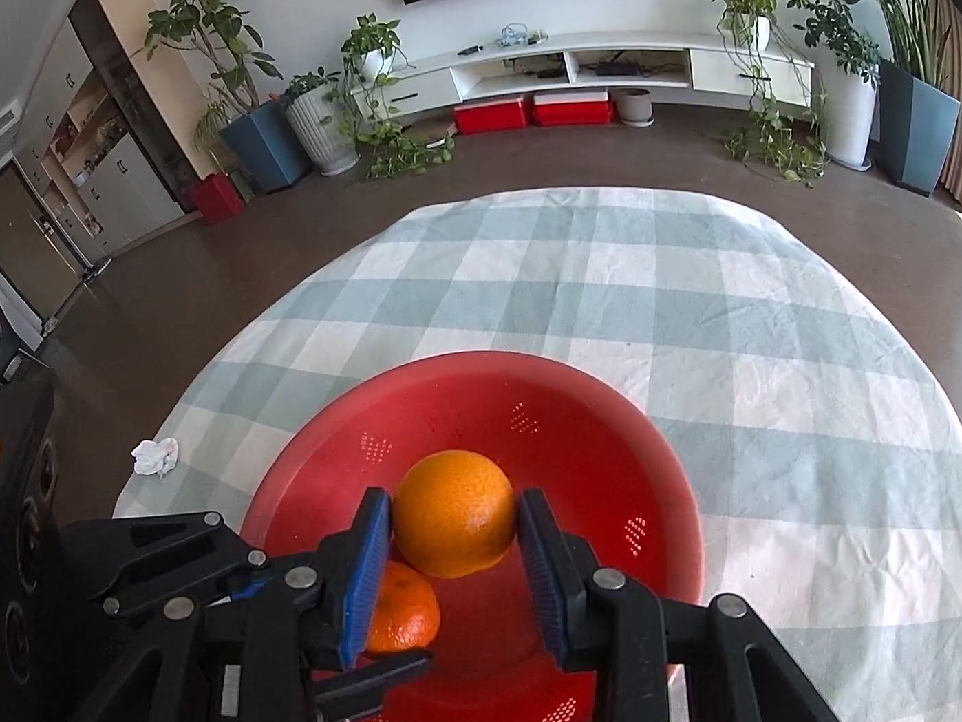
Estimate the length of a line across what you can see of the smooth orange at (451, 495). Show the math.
Physical span ≈ 3.8 cm
Edge pixels: (448, 451), (459, 576)
Span in the image = √((459 - 448)² + (576 - 451)²) = 125 px
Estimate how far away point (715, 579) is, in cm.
15.6
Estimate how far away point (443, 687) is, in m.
0.160
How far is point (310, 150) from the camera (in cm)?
189.6
